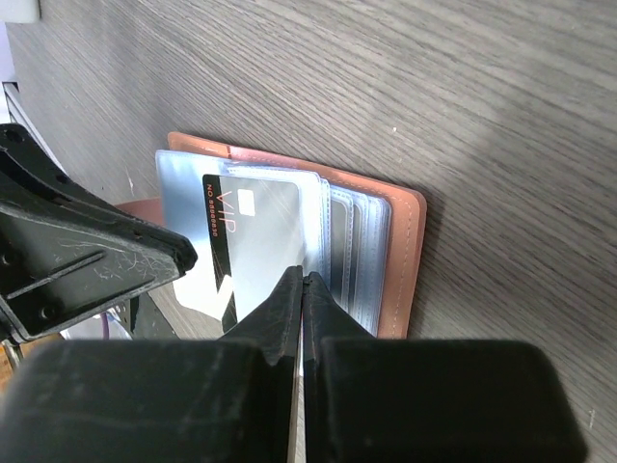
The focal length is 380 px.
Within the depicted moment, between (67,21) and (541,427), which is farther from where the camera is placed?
(67,21)

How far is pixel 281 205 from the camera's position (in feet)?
0.489

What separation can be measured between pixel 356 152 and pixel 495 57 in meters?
0.052

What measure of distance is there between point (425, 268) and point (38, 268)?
17.0 cm

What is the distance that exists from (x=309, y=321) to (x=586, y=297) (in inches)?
2.78

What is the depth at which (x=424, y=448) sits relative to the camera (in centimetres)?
2.9

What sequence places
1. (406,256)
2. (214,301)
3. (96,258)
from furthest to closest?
(214,301)
(96,258)
(406,256)

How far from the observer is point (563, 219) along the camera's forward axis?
9.3 cm

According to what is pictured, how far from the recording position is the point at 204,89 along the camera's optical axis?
7.36 inches

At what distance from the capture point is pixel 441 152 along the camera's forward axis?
11.1 centimetres

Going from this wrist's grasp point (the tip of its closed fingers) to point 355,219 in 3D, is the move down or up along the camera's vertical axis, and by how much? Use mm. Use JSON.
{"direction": "up", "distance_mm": 22}

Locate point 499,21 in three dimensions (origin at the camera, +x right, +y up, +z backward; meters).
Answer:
(0.046, 0.051, -0.091)

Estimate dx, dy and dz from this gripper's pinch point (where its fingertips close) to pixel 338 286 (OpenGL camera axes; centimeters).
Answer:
(1.4, -0.3, 0.5)

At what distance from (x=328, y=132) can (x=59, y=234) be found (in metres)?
0.127

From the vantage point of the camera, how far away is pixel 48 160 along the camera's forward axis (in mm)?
192

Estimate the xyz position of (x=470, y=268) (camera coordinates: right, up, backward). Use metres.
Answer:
(0.049, -0.012, -0.115)

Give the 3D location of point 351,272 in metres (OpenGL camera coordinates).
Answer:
(0.015, -0.015, -0.138)

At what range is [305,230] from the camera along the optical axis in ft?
0.477

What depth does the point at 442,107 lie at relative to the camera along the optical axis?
0.350 ft

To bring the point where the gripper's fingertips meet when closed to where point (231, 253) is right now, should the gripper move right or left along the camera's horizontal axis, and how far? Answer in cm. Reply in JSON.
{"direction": "left", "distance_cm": 3.4}

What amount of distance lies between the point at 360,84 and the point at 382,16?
0.020 meters

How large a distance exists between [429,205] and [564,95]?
45 mm

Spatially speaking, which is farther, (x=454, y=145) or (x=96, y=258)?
(x=96, y=258)

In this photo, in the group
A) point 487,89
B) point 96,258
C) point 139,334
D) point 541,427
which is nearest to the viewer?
point 541,427

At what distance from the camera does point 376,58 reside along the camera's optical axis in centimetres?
11.7

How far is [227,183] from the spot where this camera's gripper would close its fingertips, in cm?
5.3

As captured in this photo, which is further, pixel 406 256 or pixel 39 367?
pixel 406 256
